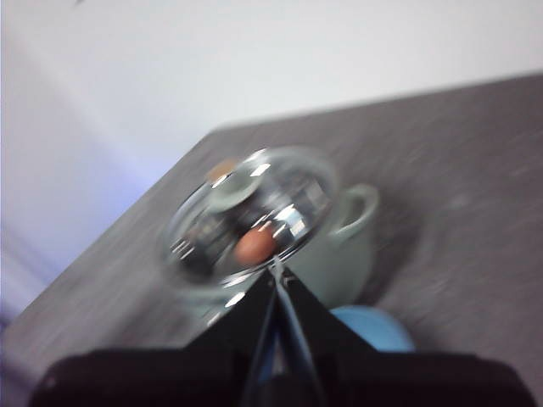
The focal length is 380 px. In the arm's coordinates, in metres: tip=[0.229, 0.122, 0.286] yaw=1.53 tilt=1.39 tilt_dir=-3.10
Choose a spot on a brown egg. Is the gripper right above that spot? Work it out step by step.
Brown egg: at (255, 246)
Where the gripper would land: below the picture
Error right in the picture ≈ -0.107 m
Error up in the picture ≈ 0.278 m
Picture right, in the arm's axes = (cos(yaw), sin(yaw)) = (cos(1.53), sin(1.53)) = (0.041, 0.999)
Picture up, in the arm's axes = (-sin(yaw), cos(yaw)) = (-0.999, 0.041)
Move = error right · picture right + error up · picture up = -0.107 · (0.041, 0.999) + 0.278 · (-0.999, 0.041) = (-0.282, -0.095) m
Target = tip + move = (0.229, 0.122) + (-0.282, -0.095) = (-0.053, 0.027) m
Distance to move = √((-0.282)² + (-0.095)²) = 0.298 m
Lined up (within 0.02 m)? 0.298 ≥ 0.02, so no
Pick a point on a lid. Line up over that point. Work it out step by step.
Lid: at (243, 228)
Where the gripper would land: below the picture
Error right in the picture ≈ -0.134 m
Error up in the picture ≈ 0.341 m
Picture right, in the arm's axes = (cos(yaw), sin(yaw)) = (cos(1.53), sin(1.53)) = (0.041, 0.999)
Picture up, in the arm's axes = (-sin(yaw), cos(yaw)) = (-0.999, 0.041)
Move = error right · picture right + error up · picture up = -0.134 · (0.041, 0.999) + 0.341 · (-0.999, 0.041) = (-0.346, -0.120) m
Target = tip + move = (0.229, 0.122) + (-0.346, -0.120) = (-0.117, 0.002) m
Distance to move = √((-0.346)² + (-0.120)²) = 0.366 m
Lined up already (within 0.02 m)? 0.366 ≥ 0.02, so no
